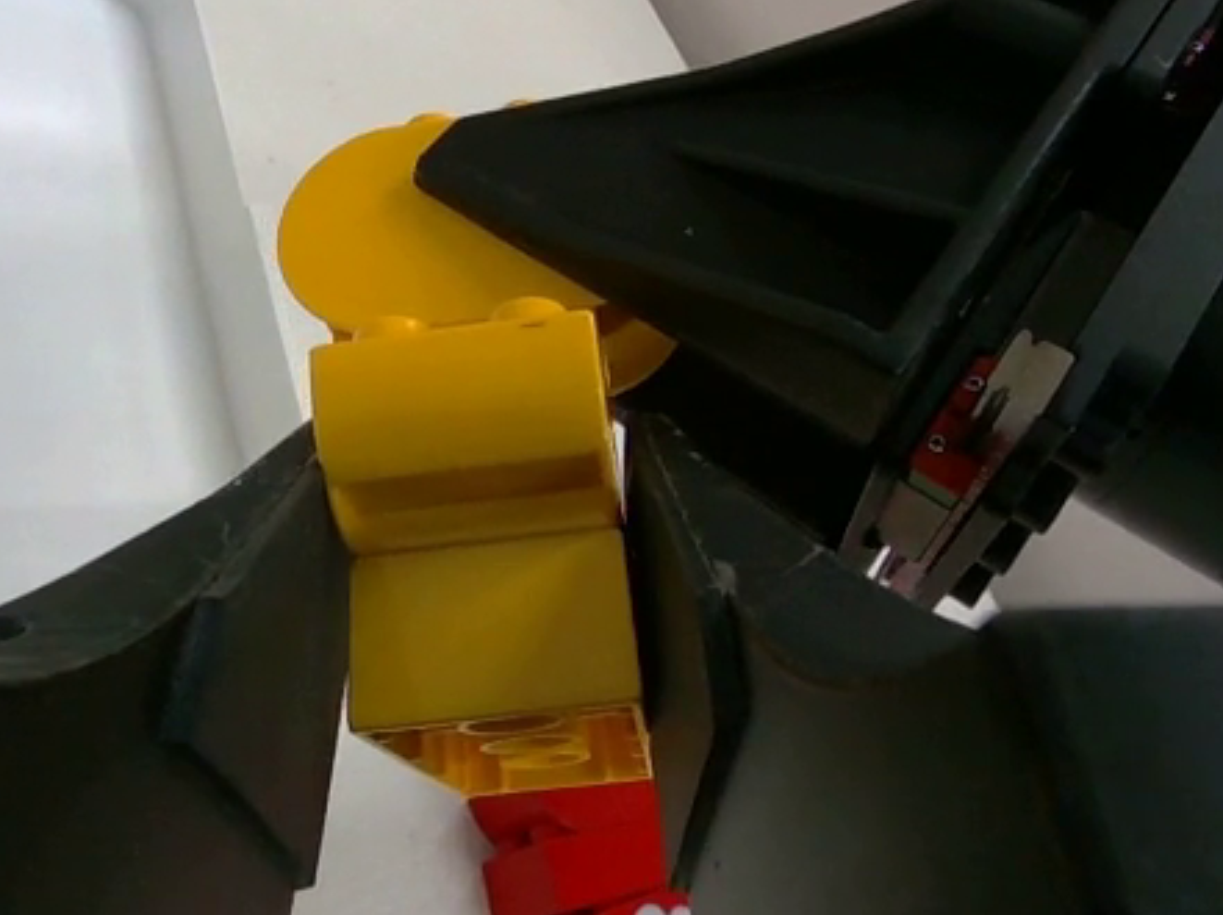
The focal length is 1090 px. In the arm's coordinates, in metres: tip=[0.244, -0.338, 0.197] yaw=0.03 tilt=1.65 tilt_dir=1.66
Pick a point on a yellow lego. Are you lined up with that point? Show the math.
Yellow lego: pixel (467, 439)
Spot straight below the gripper: (53, 829)
Offset right in the image ~ -0.019 m (measured parallel to the ground, though from here the point appears right of the landing spot)
Offset up in the image ~ -0.021 m (measured parallel to the ground, though from here the point appears above the landing spot)
Image right, in the arm's axes = (cos(yaw), sin(yaw)) = (cos(0.03), sin(0.03)) = (1.000, 0.030)
Image up, in the arm's axes = (-sin(yaw), cos(yaw)) = (-0.030, 1.000)
Move = offset right * image right + offset up * image up = -0.019 * (1.000, 0.030) + (-0.021) * (-0.030, 1.000) = (-0.018, -0.022) m
Target = tip + move = (0.244, -0.338) + (-0.018, -0.022) = (0.226, -0.360) m
Distance to move = sqrt((-0.018)**2 + (-0.022)**2) = 0.028 m
Lined up (within 0.02 m)? 0.028 >= 0.02, so no
